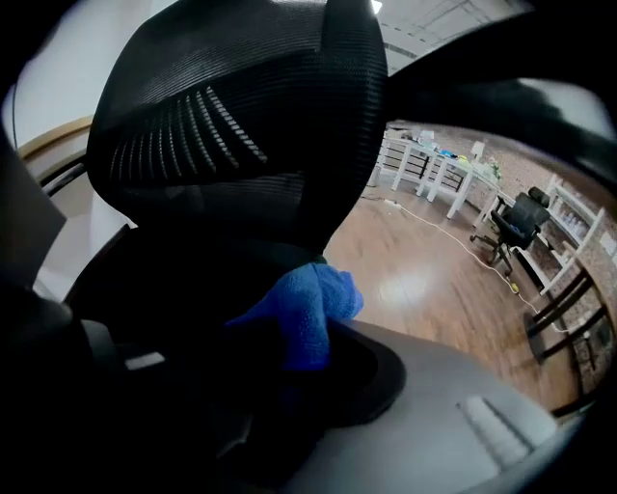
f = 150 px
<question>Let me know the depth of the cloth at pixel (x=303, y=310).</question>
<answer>10 cm</answer>
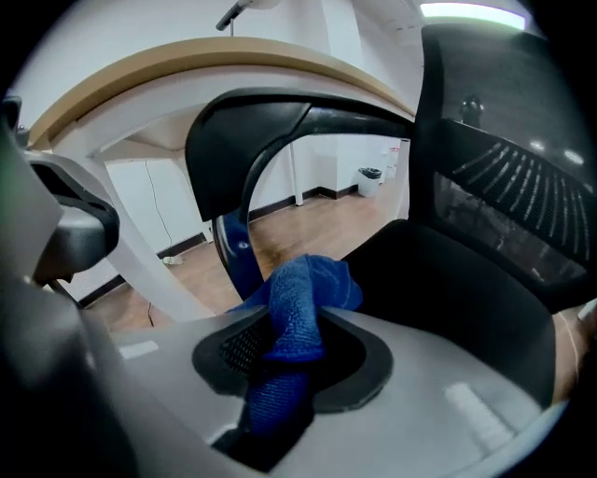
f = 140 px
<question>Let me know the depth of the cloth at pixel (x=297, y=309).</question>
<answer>8 cm</answer>
